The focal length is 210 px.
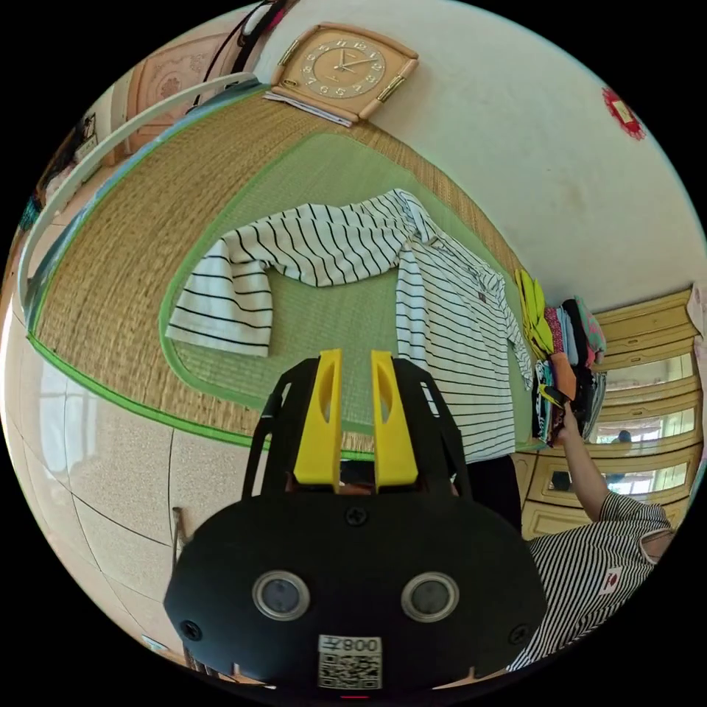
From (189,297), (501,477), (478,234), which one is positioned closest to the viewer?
(189,297)

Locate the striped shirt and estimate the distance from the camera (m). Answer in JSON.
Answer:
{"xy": [449, 324], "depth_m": 0.467}

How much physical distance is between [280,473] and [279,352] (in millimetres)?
229

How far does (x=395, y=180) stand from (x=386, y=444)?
0.68 meters

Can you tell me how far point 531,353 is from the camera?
2.695ft

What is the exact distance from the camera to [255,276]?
25.2cm

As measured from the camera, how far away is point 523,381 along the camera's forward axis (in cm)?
71.6

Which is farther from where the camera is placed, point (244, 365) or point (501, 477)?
point (501, 477)

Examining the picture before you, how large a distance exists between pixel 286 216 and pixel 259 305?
0.17 meters

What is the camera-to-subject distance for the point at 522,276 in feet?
2.68

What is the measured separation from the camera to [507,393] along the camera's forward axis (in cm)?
59.9

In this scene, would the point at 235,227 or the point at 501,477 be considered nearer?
the point at 235,227

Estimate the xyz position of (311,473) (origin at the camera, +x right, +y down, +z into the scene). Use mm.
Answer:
(-15, 38, 63)

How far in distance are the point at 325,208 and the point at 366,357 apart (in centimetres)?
28.4

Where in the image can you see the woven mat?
(132, 221)

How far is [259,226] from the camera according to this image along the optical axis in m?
0.25

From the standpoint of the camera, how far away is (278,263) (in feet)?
0.88

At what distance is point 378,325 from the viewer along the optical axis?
360mm

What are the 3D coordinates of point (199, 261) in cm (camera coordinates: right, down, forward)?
(-22.1, -14.1, 22.2)
